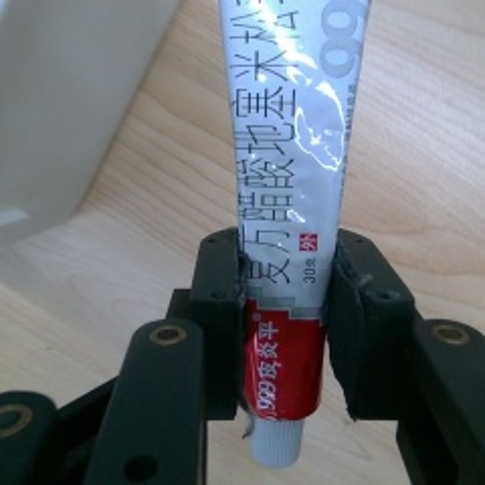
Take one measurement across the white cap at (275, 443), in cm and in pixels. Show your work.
True span ≈ 1.3 cm
Edges: (251, 441), (299, 445)
Apparent span = √((299 - 251)² + (445 - 441)²) = 48 px
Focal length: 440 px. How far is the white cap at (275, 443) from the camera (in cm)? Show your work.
Distance = focal length · true span / apparent span = 440 · 1.3 / 48 = 11.9 cm
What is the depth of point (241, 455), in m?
0.261
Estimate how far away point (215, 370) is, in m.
0.080
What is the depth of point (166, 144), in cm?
22.8
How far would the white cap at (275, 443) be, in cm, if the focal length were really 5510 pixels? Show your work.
Distance = focal length · true span / apparent span = 5510 · 1.3 / 48 = 149.2 cm
